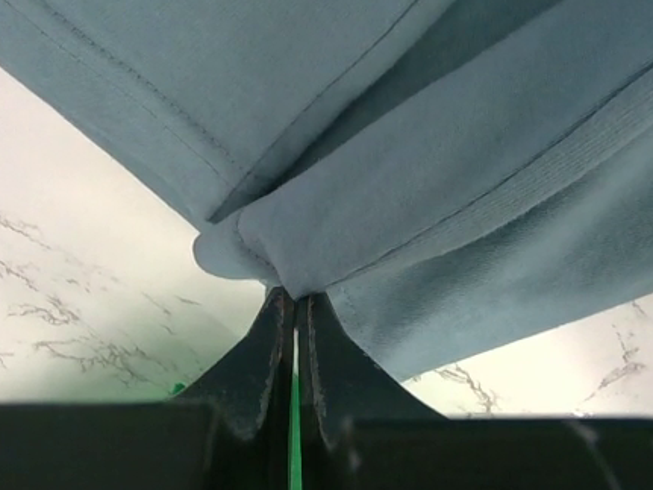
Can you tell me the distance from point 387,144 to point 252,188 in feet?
0.14

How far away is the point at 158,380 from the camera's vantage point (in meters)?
0.25

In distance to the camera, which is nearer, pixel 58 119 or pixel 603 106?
pixel 603 106

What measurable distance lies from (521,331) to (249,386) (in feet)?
0.38

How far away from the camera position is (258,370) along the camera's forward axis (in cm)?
9.0

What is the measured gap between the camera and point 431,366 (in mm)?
191

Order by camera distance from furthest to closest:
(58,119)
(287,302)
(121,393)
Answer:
(121,393) > (58,119) > (287,302)

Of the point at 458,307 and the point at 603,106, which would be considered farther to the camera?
the point at 458,307

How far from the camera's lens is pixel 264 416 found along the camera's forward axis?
0.233 feet

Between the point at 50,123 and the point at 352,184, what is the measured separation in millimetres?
95

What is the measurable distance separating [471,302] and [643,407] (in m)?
0.09

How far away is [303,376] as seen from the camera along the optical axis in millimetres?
91

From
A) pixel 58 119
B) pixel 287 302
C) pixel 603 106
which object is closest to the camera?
pixel 603 106

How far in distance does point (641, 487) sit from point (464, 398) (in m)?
0.20

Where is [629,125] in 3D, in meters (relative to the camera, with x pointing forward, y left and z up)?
(0.109, -0.055, 0.022)

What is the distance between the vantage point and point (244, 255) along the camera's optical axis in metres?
0.16

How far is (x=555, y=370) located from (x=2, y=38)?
0.19 metres

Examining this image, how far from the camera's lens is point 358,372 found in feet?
0.30

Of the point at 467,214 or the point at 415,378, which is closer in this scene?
the point at 467,214

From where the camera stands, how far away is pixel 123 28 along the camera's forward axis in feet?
0.46

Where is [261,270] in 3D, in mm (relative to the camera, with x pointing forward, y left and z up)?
(157, 17, -7)

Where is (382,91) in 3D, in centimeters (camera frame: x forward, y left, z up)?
(14.1, -1.3, 3.7)

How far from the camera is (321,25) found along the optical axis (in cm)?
13.1
